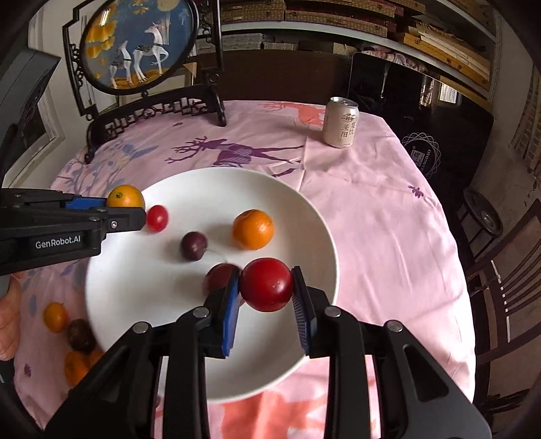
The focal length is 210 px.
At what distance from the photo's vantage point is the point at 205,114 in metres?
0.469

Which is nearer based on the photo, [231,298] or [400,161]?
[231,298]

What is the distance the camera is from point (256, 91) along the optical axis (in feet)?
3.143

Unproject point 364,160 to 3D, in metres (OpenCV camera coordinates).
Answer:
(0.169, -0.104, 0.324)

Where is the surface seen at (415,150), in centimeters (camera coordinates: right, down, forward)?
(80.8, -38.1, 87.7)

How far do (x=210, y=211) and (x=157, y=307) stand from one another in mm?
125

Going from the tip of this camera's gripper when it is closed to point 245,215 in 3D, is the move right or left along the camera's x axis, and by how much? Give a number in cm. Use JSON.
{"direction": "left", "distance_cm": 2.1}

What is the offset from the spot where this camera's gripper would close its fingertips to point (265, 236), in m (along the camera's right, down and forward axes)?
(-0.003, -0.022, 0.060)

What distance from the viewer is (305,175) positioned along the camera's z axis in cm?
28.4

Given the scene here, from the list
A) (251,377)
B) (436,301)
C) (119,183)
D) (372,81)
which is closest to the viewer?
(251,377)

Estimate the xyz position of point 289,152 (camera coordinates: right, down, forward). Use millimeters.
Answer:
(37, -116, 338)

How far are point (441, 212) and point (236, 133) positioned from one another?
40.2 cm

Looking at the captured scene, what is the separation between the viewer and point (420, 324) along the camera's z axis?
146mm

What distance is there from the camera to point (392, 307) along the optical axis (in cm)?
16.4

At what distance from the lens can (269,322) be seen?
0.161 meters

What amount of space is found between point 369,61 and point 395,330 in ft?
3.536

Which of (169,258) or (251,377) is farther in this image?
(169,258)

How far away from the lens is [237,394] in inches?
3.96

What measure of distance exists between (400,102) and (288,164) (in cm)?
251.3

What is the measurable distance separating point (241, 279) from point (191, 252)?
98mm

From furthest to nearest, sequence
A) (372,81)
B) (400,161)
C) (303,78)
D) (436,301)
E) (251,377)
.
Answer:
(303,78), (372,81), (400,161), (436,301), (251,377)

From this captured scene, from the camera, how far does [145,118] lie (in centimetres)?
41.4

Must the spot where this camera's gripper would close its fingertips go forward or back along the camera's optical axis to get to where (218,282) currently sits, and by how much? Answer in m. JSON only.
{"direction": "forward", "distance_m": 0.019}

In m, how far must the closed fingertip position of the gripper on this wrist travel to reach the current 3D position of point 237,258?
0.080

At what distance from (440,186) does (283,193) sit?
1260mm

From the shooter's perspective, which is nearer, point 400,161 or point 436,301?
point 436,301

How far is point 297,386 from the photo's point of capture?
12.7cm
